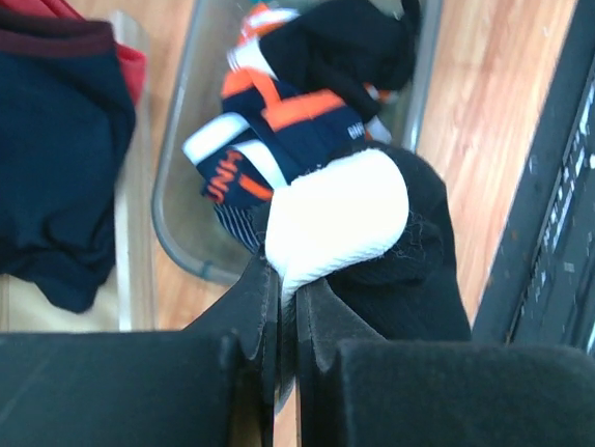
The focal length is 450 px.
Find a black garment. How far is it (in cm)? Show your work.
Position in the image: (342, 48)
Edge pixels: (298, 88), (420, 18)
Apparent size = √((420 − 298)² + (88 − 18)²) = 141 px
Real size ≈ 13.3 cm
Distance from the camera = focal length × real size / apparent size = 450 × 13.3 / 141 = 42.4 cm
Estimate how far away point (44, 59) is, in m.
0.367
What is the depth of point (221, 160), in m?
0.419
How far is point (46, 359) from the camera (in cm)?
3.3
